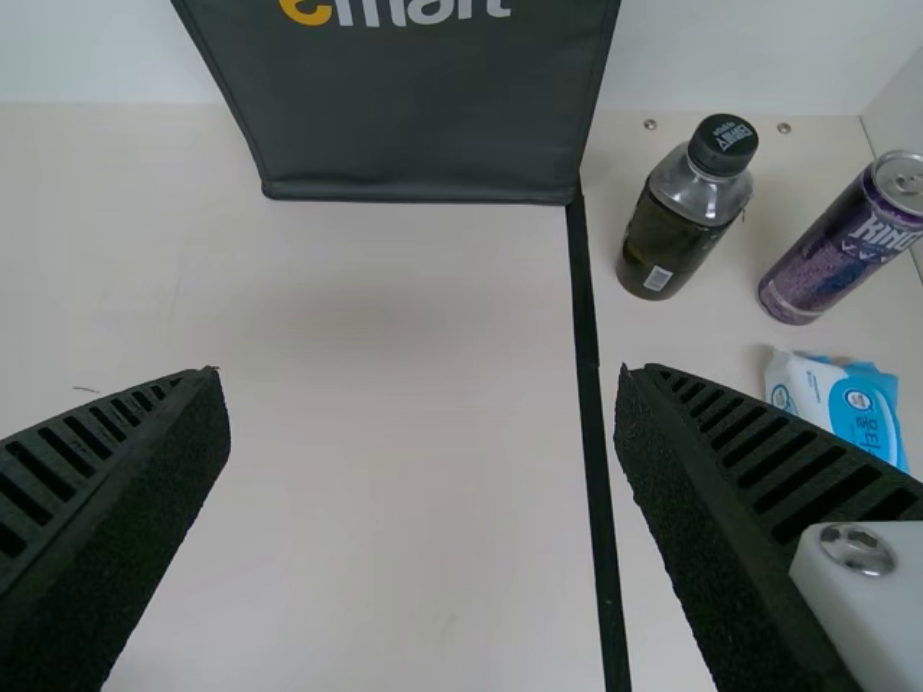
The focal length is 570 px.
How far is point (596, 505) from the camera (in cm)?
42.9
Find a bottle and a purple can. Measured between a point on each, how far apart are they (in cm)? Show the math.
Bottle: pixel (685, 209), depth ≈ 40.2 cm
Purple can: pixel (844, 245), depth ≈ 40.4 cm
Gap across the image ≈ 11.9 cm
Depth gap = 40.4 - 40.2 = 0.2 cm
Total distance = √(gap across the image² + depth gap²) = √(11.9² + 0.2²) = 11.9 cm
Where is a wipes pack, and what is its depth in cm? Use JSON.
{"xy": [837, 405], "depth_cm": 42.2}
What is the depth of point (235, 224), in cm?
53.3
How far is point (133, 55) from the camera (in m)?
0.549
